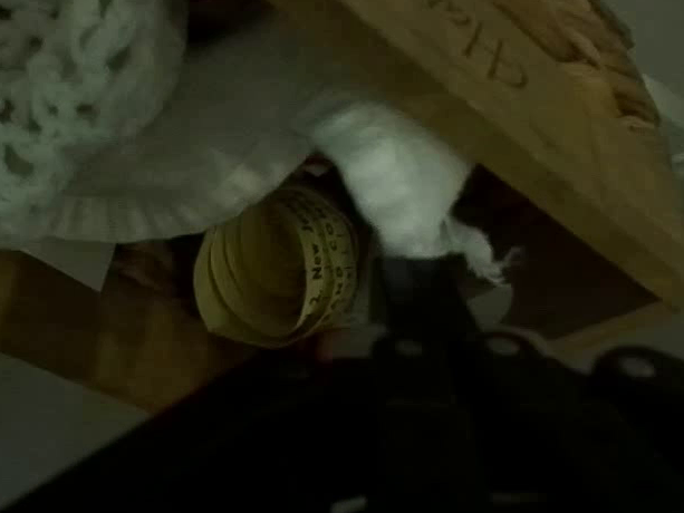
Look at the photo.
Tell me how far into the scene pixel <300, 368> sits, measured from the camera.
12.1 cm.
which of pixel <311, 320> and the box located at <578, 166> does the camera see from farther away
Pixel <311, 320>.
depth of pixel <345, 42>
15.9 cm.
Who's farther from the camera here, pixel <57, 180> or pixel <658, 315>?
Pixel <658, 315>.
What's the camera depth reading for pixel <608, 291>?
24.8 cm.
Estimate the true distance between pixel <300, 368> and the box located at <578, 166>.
11.1 cm.
